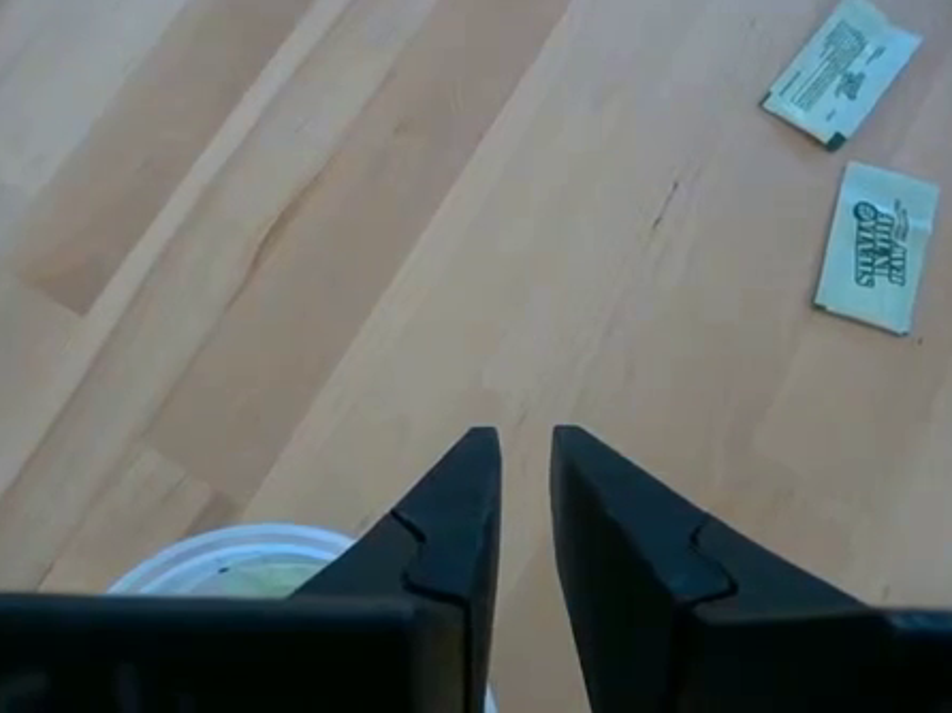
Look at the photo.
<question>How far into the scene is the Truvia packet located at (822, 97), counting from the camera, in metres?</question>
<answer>It's 0.270 m away.</answer>
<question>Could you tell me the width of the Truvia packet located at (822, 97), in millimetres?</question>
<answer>I'd estimate 35 mm.</answer>
